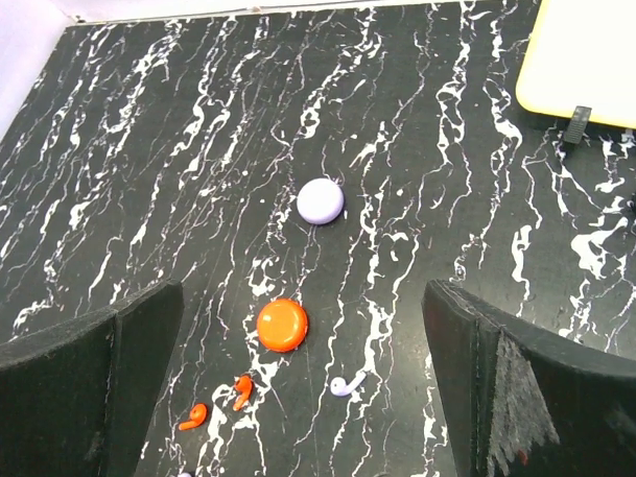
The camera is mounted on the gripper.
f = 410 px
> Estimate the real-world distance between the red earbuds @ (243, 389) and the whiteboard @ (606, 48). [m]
0.432
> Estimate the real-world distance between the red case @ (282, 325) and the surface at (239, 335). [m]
0.061
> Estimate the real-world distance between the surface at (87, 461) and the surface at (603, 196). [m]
0.404
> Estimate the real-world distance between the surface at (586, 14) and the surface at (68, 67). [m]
0.766
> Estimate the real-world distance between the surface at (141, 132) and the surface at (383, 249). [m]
0.399
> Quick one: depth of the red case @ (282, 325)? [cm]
38.1
